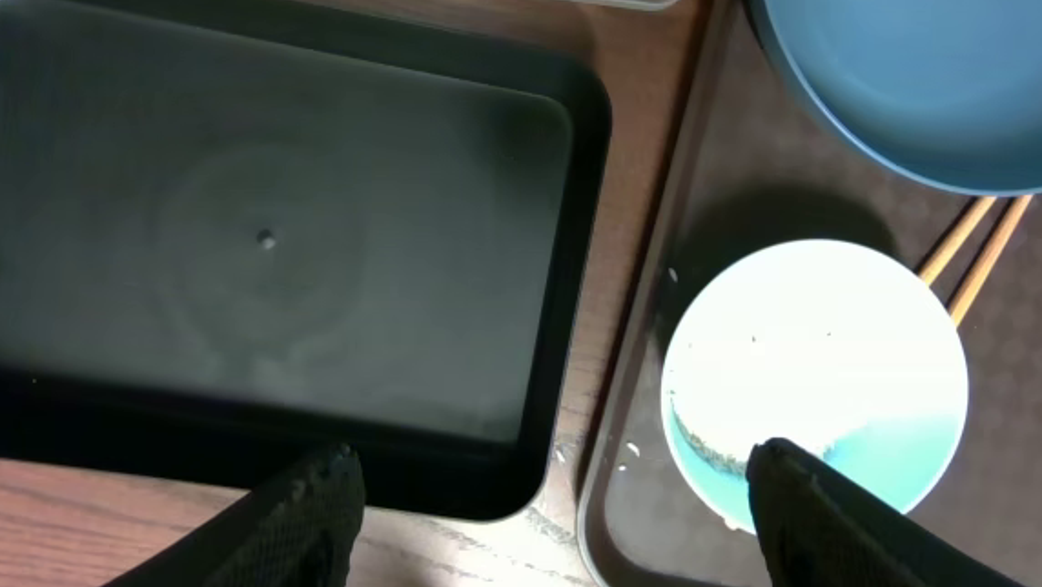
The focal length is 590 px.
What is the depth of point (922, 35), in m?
0.273
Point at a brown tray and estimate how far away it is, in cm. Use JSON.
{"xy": [771, 185], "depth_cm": 27.6}
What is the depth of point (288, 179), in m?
0.261
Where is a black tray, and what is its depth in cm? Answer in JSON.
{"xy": [281, 195], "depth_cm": 26.1}
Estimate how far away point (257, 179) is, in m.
0.260
